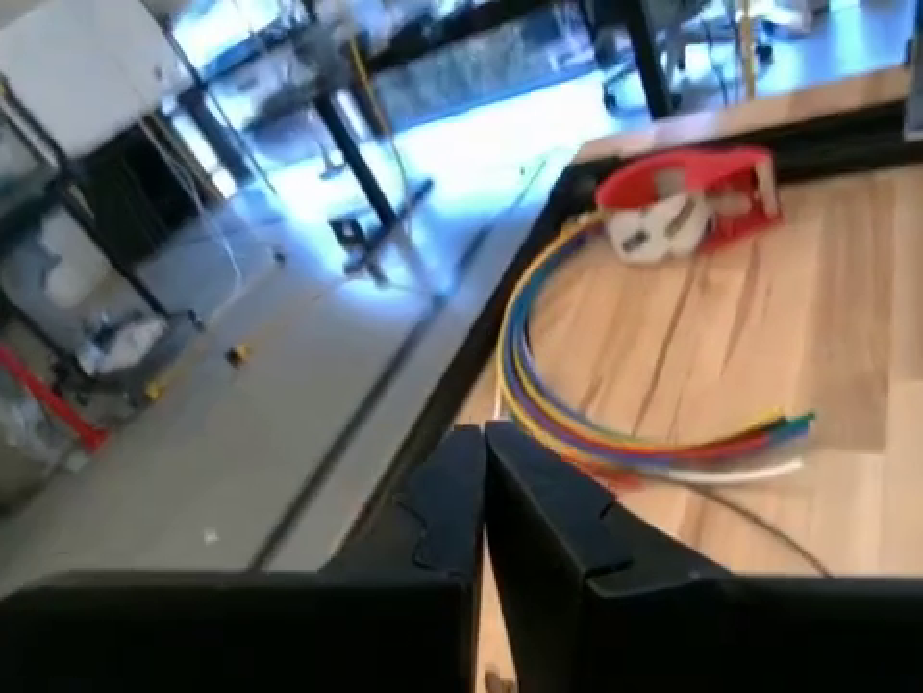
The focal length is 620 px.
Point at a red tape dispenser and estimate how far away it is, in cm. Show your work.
Location: (691, 199)
Edges: (678, 151), (698, 251)
Size in pixels = sqrt((698 - 678)^2 + (251 - 151)^2) = 102 px
Real size ≈ 8.5 cm
Depth = focal length * real size / size in pixels = 620 * 8.5 / 102 = 51.7 cm
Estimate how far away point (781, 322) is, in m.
0.409
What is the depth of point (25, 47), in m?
3.538
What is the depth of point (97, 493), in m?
2.445
